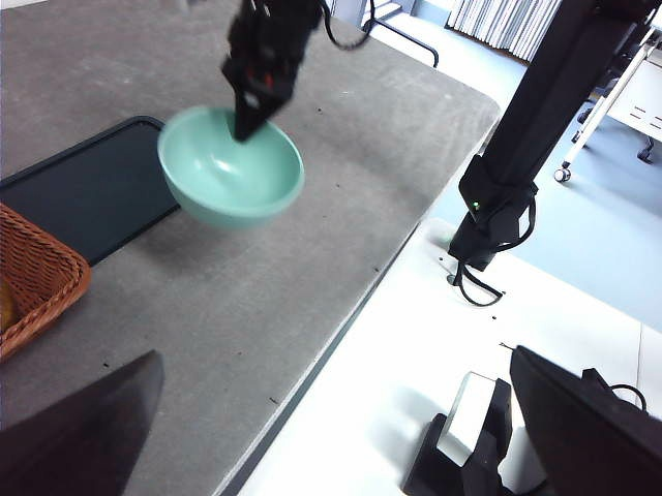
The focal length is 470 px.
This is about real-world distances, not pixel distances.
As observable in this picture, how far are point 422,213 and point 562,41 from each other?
0.32m

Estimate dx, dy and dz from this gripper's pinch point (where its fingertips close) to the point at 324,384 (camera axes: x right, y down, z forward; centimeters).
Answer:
(-1.6, 10.9, 35.4)

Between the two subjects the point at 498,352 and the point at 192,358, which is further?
the point at 498,352

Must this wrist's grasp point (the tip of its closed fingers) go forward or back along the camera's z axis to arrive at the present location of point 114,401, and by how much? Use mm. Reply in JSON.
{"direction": "back", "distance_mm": 25}

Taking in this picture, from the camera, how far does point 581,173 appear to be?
8.083ft

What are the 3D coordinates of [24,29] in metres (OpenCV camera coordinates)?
(-0.522, -0.364, 0.777)

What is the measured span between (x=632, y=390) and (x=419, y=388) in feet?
0.87

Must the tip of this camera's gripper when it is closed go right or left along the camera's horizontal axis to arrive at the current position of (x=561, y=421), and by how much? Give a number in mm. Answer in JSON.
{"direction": "right", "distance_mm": 45}

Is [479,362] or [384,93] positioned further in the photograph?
[384,93]

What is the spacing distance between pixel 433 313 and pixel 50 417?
1.686 feet

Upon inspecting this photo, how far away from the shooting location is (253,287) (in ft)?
1.76

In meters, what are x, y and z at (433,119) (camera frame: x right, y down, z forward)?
(0.184, -0.250, 0.909)

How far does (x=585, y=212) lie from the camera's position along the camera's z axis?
87.60 inches

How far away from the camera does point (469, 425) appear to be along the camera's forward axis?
0.35 meters

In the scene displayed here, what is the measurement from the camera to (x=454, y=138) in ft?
2.87

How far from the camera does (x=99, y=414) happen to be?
0.09 meters

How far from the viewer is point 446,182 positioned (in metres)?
0.77

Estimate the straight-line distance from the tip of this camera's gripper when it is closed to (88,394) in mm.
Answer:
59

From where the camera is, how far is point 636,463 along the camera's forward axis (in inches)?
3.00

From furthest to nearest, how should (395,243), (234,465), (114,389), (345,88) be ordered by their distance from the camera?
(345,88) > (395,243) > (234,465) > (114,389)

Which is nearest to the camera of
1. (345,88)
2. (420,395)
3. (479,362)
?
(420,395)

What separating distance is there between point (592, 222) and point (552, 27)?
2.01 m

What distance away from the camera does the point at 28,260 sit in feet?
1.46

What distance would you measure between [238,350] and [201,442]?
0.312 ft

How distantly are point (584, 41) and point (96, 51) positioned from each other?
738 millimetres

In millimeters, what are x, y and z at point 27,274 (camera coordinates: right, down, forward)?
(-298, 25, 452)

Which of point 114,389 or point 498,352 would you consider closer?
point 114,389
